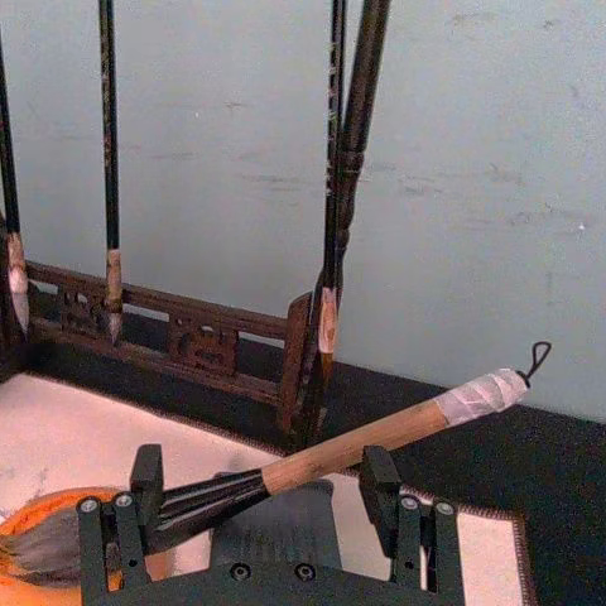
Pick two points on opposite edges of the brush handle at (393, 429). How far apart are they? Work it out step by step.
Actual size ≈ 11.6 cm
Edges: (263, 478), (525, 381)
Size in pixels = √((525 − 263)² + (478 − 381)²) = 279 px
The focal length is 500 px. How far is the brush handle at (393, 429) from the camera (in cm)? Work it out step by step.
Depth = focal length × actual size / size in pixels = 500 × 11.6 / 279 = 20.8 cm
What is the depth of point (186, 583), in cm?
9.8
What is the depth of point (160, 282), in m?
0.526
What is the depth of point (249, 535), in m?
0.231
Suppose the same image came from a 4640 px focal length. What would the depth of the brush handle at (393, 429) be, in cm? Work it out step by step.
Depth = focal length × actual size / size in pixels = 4640 × 11.6 / 279 = 192.9 cm
